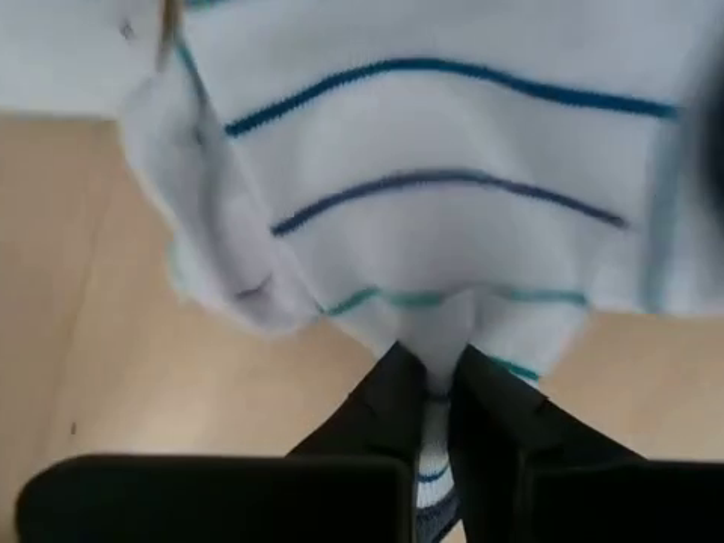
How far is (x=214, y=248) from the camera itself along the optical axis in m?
0.120

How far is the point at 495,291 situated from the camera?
0.112m

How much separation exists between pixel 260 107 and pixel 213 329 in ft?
0.206

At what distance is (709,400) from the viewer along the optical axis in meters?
0.124

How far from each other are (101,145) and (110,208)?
16 millimetres

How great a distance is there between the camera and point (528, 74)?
101mm

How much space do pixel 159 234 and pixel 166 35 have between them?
49 millimetres

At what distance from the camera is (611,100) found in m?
0.101

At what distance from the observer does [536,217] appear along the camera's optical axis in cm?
11.0

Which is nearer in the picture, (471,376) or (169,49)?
(471,376)

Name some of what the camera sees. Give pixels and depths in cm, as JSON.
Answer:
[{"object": "striped sock", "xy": [435, 335], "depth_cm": 10.4}]

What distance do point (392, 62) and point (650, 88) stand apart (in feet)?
0.175

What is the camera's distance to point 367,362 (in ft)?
0.439

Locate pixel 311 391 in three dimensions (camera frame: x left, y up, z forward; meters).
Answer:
(0.015, -0.035, 0.140)

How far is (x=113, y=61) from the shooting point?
4.55 inches

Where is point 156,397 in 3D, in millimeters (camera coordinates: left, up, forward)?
(63, -39, 150)

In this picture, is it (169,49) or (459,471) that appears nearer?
(459,471)

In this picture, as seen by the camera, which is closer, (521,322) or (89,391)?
(521,322)
